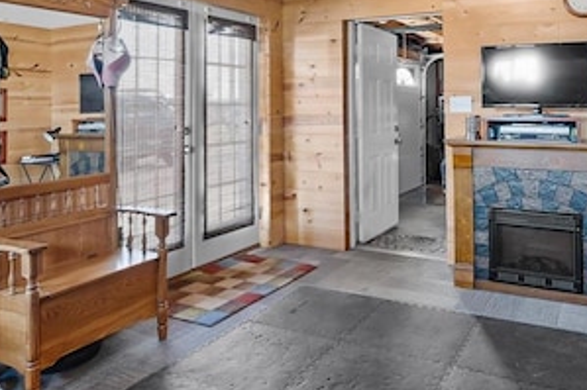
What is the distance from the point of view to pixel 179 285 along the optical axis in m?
4.06

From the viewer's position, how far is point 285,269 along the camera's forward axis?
170 inches

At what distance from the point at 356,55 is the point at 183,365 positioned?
2.99 m

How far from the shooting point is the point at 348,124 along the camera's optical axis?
183 inches

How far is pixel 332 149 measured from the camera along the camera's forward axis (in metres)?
4.70

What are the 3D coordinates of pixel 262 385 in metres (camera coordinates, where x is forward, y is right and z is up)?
(2.62, -0.11, -0.90)

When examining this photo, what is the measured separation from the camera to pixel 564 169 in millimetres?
3202

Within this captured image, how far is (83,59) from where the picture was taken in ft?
10.4

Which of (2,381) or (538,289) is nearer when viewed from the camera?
(2,381)

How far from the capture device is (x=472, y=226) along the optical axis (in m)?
3.61

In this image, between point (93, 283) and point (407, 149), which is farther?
point (407, 149)

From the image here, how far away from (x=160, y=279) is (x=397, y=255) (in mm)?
2203

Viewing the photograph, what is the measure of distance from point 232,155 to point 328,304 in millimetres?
1738

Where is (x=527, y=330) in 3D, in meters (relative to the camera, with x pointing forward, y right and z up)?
(2.93, 1.42, -0.81)

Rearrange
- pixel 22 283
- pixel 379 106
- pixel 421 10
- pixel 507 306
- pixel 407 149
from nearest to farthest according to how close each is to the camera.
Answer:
1. pixel 22 283
2. pixel 507 306
3. pixel 421 10
4. pixel 379 106
5. pixel 407 149

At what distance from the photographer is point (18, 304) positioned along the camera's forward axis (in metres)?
2.57

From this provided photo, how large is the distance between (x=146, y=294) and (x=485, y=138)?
2.58m

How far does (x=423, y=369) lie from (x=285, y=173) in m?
2.76

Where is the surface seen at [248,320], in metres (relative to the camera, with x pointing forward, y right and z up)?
(3.36, -0.24, -0.76)

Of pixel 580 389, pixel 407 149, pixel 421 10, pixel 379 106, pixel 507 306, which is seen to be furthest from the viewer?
pixel 407 149

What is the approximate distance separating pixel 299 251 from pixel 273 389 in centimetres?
228

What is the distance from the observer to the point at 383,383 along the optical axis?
2.53 m
